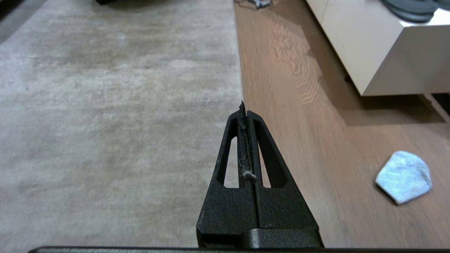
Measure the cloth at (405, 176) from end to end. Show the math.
Real size ≈ 17.0 cm
Edge pixels: (388, 195), (422, 160)
Size in the image = √((422 − 388)² + (195 − 160)²) = 49 px
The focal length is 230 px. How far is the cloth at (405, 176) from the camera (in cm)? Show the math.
Distance from the camera = focal length × real size ÷ size in the image = 230 × 17.0 ÷ 49 = 79.8 cm
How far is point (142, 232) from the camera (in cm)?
69.9
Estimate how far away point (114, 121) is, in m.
0.974
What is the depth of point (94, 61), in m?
1.225
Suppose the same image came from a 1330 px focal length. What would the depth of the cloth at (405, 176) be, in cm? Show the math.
Distance from the camera = focal length × real size ÷ size in the image = 1330 × 17.0 ÷ 49 = 461.4 cm
